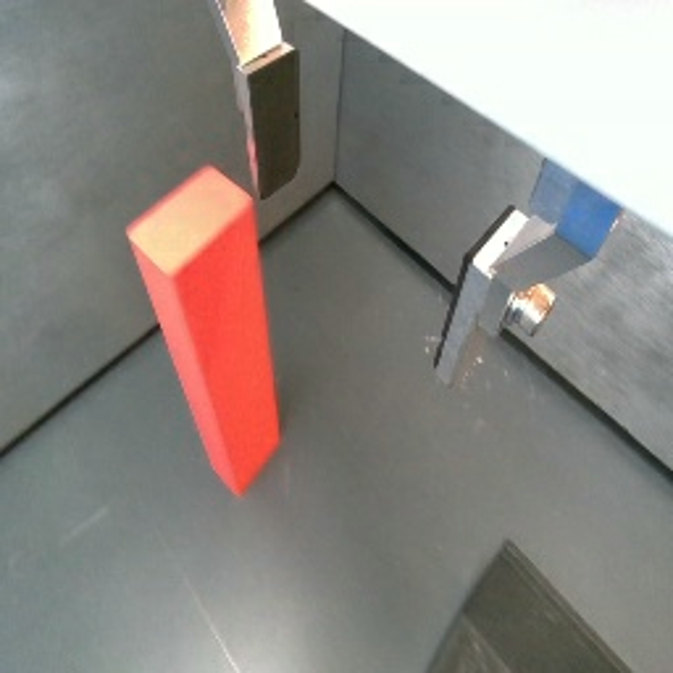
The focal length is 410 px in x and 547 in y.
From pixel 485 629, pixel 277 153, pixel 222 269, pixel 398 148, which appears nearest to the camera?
pixel 277 153

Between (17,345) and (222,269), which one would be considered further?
(17,345)

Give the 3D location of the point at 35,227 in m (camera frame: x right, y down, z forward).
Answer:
(-0.192, -0.055, 0.267)

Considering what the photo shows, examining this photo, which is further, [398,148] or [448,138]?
[398,148]

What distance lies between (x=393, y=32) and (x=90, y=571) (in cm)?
26.3

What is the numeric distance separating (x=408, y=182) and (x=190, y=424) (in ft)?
0.760

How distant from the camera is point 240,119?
13.51 inches

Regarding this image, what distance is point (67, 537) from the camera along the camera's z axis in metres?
0.246

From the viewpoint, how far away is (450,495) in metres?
0.263

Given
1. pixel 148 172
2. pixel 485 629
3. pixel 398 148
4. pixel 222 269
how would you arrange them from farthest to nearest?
pixel 398 148 > pixel 148 172 > pixel 485 629 > pixel 222 269

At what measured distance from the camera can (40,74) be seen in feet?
0.871

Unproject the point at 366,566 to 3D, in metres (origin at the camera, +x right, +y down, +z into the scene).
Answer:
(0.022, 0.100, 0.242)

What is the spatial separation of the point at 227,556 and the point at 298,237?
0.211m

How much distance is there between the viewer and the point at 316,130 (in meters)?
0.374

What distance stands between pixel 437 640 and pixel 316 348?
0.539 feet

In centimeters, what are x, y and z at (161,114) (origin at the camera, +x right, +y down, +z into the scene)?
(-12.5, -12.7, 30.6)

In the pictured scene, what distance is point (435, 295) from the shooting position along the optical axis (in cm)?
34.1

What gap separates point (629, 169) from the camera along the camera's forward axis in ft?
0.204

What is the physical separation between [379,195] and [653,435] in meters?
0.244

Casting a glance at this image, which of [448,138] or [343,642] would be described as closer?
[343,642]

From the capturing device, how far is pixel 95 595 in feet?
0.761

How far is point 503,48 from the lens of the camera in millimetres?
70

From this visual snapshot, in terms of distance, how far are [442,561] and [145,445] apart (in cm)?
19.8
